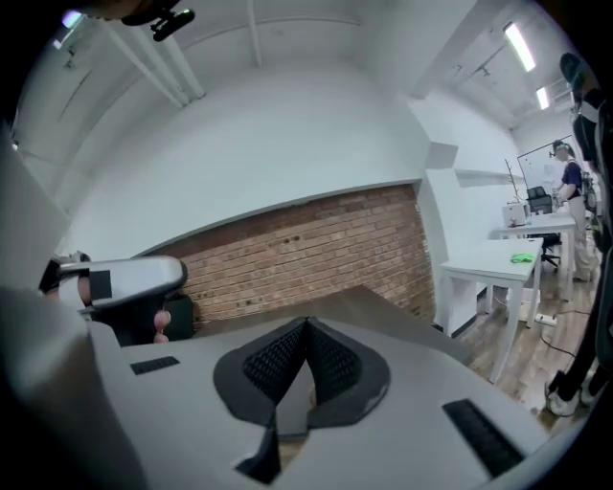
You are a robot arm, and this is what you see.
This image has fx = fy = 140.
**Question:** Quick one: depth of pixel (268, 134)?
**Answer:** 82.0 cm.

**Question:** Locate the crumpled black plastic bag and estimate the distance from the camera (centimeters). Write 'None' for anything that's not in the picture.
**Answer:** None

**Question:** Point to a brick wall. Write 'None' for anything that's not in the picture.
**Answer:** (307, 250)

